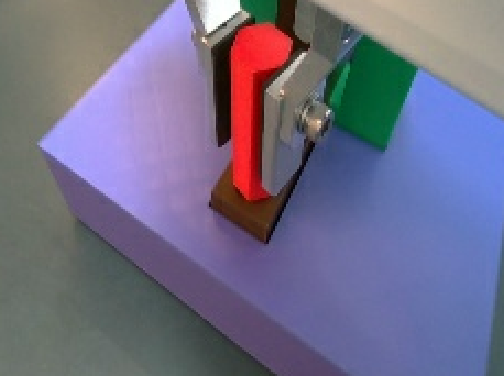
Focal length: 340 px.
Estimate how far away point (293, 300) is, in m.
0.15
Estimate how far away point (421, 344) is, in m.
0.14
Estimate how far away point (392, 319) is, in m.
0.15
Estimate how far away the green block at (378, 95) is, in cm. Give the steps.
Real span ≈ 2.9 cm
Endpoints: (347, 79), (401, 107)
Span in pixels = √((401 − 347)² + (107 − 79)²) = 61 px
Distance = focal length × real span ÷ span in pixels = 340 × 2.9 ÷ 61 = 16.2 cm
